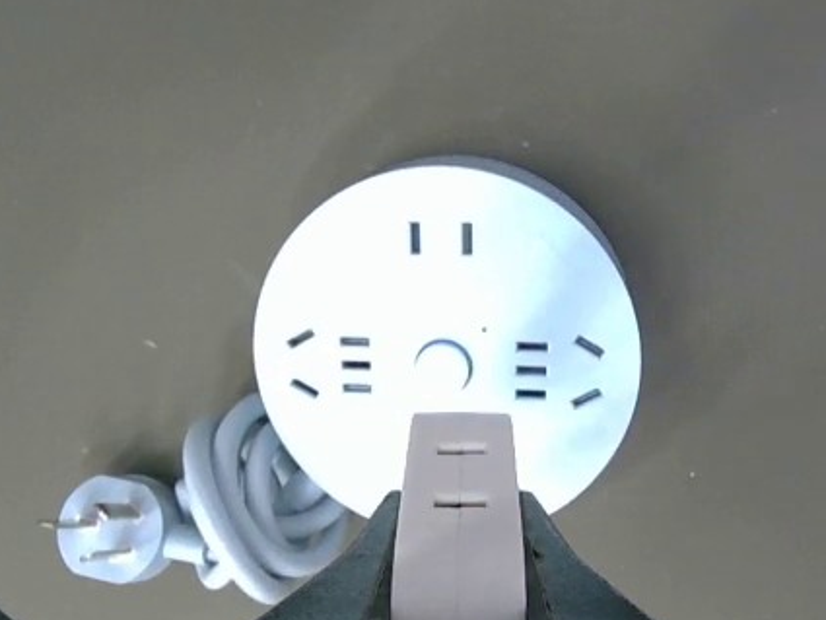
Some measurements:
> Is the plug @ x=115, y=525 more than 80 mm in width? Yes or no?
No
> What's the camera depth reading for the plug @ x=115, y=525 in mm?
The depth is 244 mm.
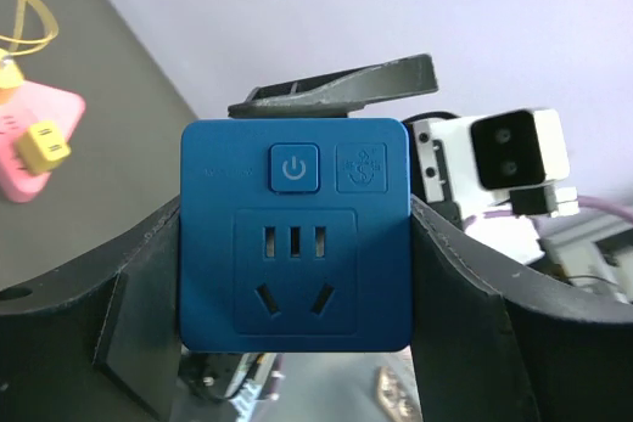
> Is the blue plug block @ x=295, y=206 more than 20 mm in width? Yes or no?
Yes
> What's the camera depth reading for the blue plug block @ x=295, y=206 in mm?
The depth is 119 mm.
